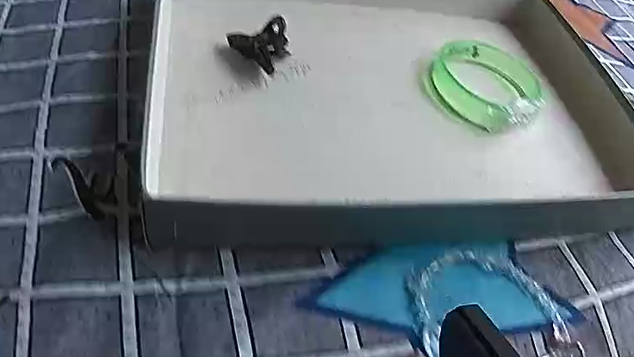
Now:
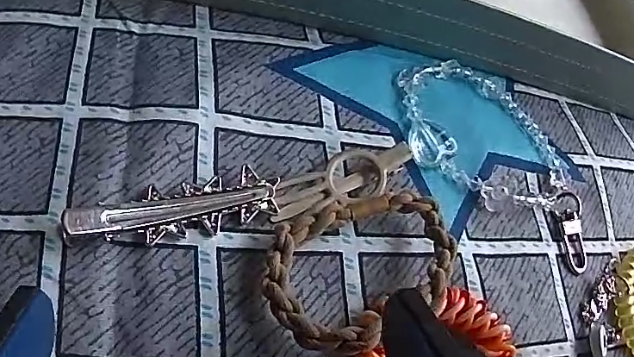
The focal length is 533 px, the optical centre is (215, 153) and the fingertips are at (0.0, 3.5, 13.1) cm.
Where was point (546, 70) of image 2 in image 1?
[543, 227]
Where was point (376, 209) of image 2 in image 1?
out of view
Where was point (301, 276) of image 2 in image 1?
out of view
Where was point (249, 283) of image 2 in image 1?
out of view
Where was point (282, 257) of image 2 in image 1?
out of view
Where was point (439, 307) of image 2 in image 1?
out of view
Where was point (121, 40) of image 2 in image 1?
[160, 303]
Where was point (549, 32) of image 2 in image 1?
[546, 203]
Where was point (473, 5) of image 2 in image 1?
[472, 206]
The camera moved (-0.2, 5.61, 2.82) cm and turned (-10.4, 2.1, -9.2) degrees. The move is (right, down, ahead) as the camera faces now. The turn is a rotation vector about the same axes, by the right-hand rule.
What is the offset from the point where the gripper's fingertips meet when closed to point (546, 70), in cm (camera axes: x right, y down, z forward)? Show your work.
In image 1: (543, 227)
Lens distortion: too large to triangulate
Depth by eye ≈ 20.4 cm
Right of the camera ≈ 14.9 cm
Down from the camera ≈ -3.7 cm
Offset = (right, down, depth) − fingertips = (14.9, -3.7, 20.4) − (0.0, 3.5, 13.1) = (14.9, -7.2, 7.3) cm
Between the fingers? no
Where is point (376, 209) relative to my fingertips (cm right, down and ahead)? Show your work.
In image 1: out of view, so can't triangulate
Depth by eye ≈ 15.3 cm
Right of the camera ≈ 4.8 cm
Down from the camera ≈ 1.7 cm
Offset = (right, down, depth) − fingertips = (4.8, 1.7, 15.3) − (0.0, 3.5, 13.1) = (4.8, -1.8, 2.2) cm
Between the fingers? no
